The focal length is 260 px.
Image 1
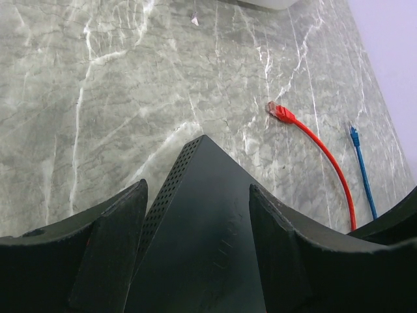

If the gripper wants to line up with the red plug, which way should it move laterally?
right
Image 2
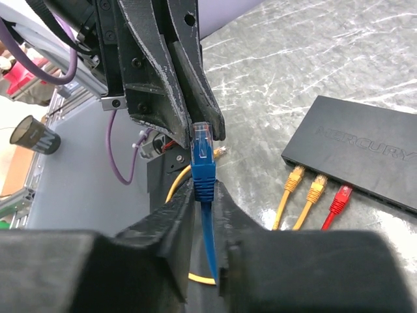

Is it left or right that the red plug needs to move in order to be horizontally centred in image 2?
left
